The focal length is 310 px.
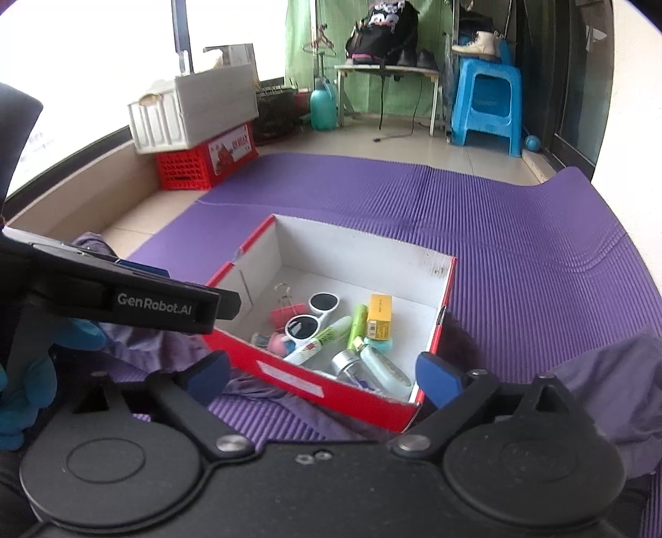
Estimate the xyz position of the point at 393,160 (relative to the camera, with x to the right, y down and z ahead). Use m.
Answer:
(0.241, -0.436, 1.031)

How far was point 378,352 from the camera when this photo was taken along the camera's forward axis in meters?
0.376

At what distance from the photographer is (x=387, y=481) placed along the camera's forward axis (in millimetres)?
46

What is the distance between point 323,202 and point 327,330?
1.483 feet

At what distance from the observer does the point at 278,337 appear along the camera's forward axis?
39.9 cm

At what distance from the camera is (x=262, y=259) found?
1.543 feet

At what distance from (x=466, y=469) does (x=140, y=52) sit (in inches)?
53.16

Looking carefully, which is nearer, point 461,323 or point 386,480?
point 386,480

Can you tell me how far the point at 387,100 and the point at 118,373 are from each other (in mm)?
1748

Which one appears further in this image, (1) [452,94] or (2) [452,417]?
(1) [452,94]

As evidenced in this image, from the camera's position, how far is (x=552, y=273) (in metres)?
0.519

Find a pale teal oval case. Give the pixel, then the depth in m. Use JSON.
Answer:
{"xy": [385, 366], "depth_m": 0.347}

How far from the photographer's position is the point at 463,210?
720 millimetres

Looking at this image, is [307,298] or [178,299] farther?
[307,298]

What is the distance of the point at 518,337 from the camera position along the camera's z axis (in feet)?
1.365

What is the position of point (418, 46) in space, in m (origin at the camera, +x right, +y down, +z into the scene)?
(0.459, -1.164, 1.146)

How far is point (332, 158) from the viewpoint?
40.31 inches

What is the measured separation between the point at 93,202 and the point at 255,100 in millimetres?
696
